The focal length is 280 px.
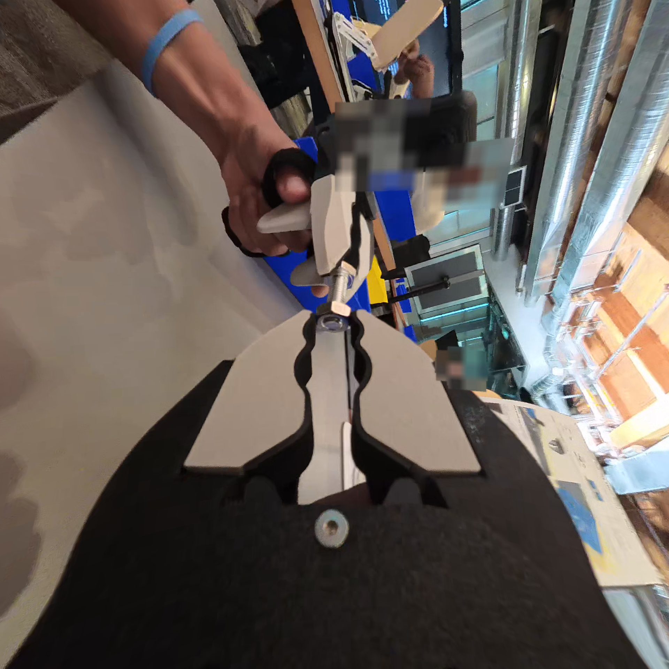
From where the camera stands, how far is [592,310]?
12.666 feet

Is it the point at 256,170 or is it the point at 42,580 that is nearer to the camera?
the point at 42,580

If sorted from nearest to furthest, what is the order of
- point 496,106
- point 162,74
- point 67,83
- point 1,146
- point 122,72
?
point 1,146 → point 162,74 → point 122,72 → point 67,83 → point 496,106

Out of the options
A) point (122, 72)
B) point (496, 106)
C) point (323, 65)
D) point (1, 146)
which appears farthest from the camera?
point (496, 106)

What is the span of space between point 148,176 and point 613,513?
0.839 m

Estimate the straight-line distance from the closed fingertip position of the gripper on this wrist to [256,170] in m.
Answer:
0.153

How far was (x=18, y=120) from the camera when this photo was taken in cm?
21.6

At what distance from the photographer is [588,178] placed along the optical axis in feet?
11.296

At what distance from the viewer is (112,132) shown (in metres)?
0.234

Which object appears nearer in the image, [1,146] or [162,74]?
[1,146]

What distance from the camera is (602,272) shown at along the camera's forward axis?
4012 millimetres

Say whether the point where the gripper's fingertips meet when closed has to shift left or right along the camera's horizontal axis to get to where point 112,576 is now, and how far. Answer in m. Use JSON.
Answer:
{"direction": "left", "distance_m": 0.037}

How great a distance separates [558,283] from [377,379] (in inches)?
205.49

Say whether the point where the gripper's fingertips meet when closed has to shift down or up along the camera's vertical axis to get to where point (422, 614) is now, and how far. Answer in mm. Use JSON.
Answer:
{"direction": "down", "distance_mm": 50}

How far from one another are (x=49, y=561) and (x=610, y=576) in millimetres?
667

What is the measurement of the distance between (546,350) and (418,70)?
201.33 inches

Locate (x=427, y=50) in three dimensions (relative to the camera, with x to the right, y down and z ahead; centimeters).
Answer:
(96.9, -296.9, 293.0)

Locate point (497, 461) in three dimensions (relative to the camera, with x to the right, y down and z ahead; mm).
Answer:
(37, 29, 64)

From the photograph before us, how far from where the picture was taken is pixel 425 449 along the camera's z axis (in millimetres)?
67

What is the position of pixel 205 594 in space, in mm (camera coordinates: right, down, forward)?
(-19, 39, 42)

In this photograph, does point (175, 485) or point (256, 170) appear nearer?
point (175, 485)

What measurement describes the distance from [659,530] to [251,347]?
6.626 metres

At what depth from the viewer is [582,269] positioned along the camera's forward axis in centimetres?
352.6

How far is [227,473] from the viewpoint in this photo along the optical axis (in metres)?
0.062

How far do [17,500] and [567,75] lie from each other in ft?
14.061

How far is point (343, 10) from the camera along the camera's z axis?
1.356 meters

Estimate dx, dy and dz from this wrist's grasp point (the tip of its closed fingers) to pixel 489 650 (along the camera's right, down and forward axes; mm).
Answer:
(21, 52, -106)
